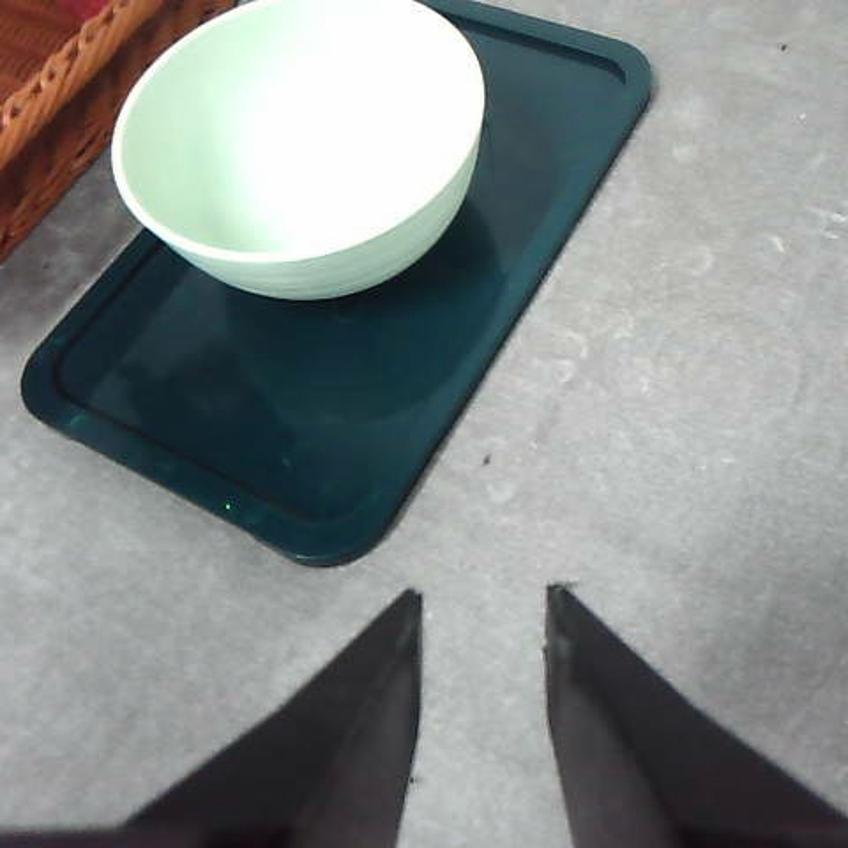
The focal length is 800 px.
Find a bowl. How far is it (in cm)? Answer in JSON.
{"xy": [295, 145], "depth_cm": 33.4}
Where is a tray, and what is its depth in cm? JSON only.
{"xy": [295, 419], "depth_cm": 29.6}
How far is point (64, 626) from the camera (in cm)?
27.3
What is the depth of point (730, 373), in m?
0.292
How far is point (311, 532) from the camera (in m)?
0.271
